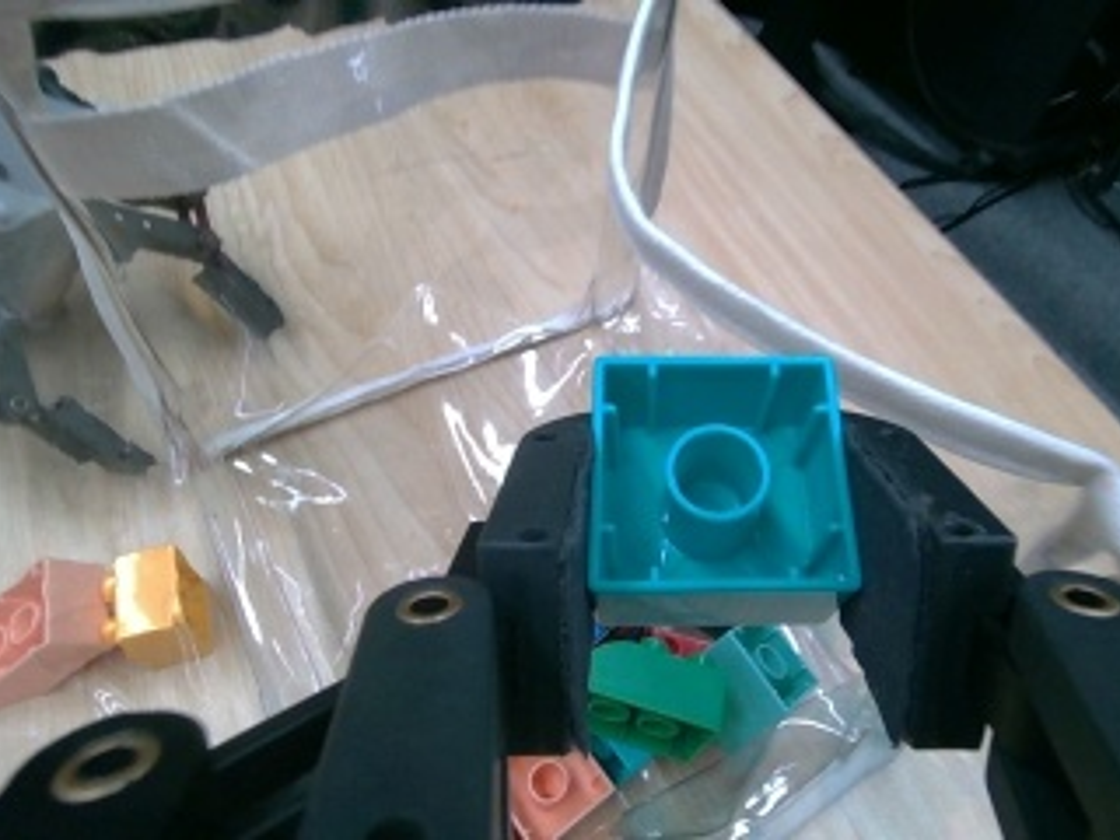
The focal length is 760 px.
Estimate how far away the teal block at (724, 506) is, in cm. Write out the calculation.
Real size ≈ 3.6 cm
Opposite edges: (724, 358), (724, 624)
Apparent size = 624 - 358 = 266 px
Distance = focal length * real size / apparent size = 760 * 3.6 / 266 = 10.3 cm
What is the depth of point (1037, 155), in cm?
158.5
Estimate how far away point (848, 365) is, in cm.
11.1
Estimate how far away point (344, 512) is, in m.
0.31
